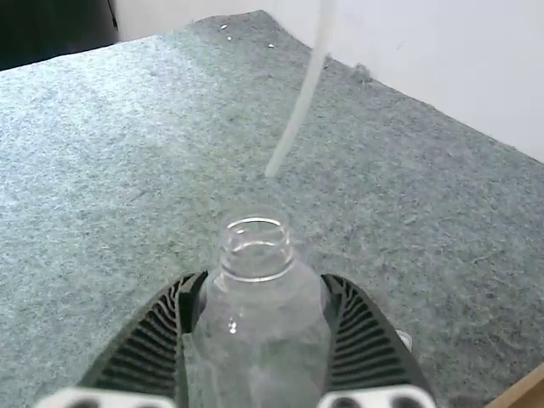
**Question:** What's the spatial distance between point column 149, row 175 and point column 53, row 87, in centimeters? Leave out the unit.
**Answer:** 20.7

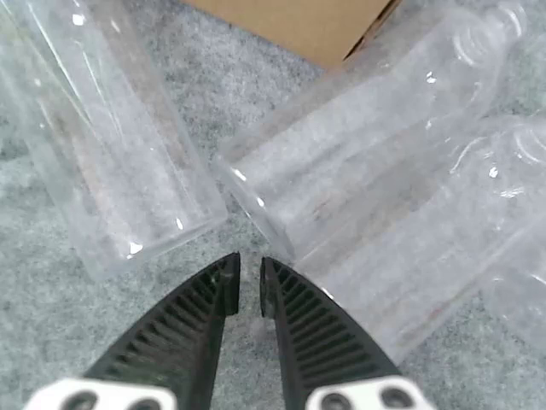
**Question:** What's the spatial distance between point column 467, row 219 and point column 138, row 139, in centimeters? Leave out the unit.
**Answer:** 12.4

